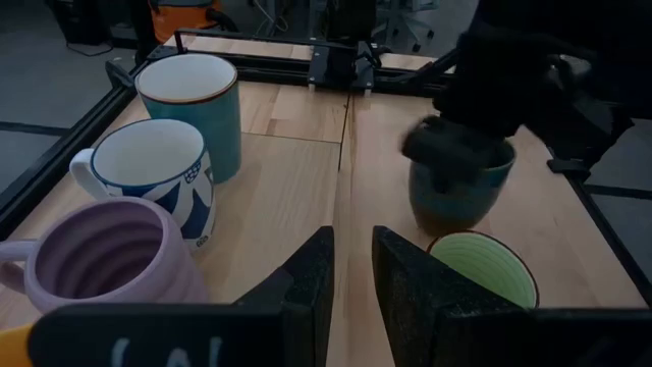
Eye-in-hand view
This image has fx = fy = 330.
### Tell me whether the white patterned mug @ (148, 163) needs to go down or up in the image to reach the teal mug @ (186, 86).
up

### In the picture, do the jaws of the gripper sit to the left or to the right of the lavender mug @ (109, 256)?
right

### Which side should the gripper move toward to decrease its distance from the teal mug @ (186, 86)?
left

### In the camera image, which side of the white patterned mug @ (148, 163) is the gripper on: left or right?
right

